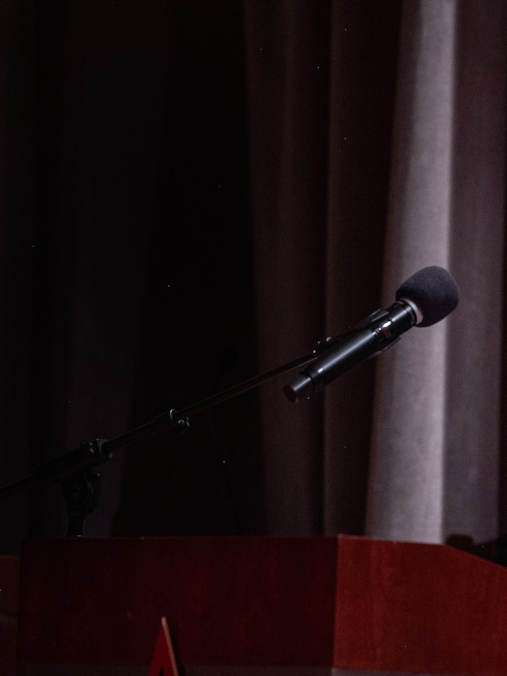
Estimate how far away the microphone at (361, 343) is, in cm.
543.1
